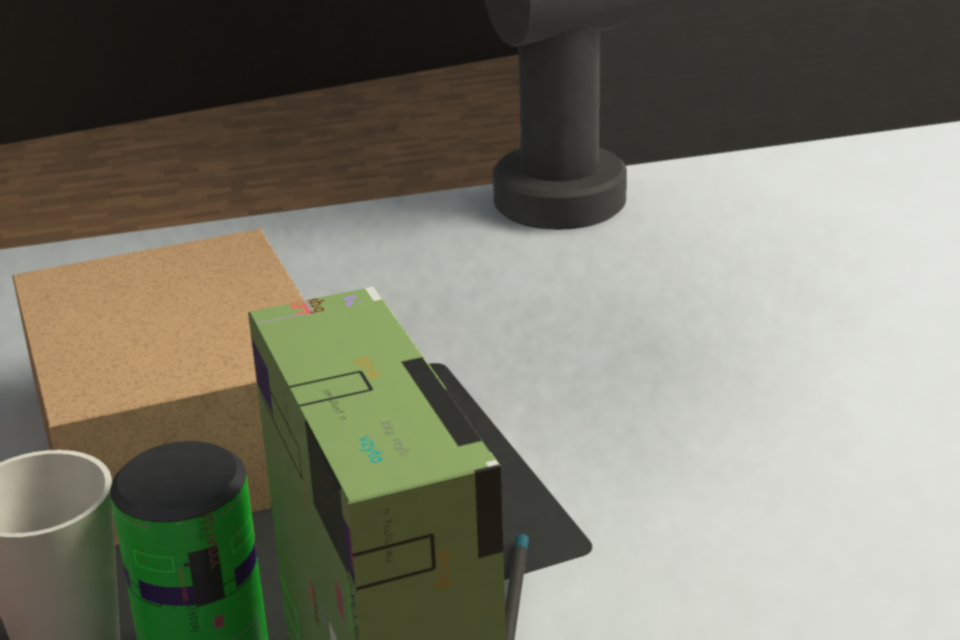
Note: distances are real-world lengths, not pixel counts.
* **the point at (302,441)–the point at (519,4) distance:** 62.8 cm.
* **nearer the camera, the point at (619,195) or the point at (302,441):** The point at (302,441).
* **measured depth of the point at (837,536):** 86.6 cm.
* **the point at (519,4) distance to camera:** 115.8 cm.
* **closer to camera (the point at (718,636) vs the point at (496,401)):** The point at (718,636).
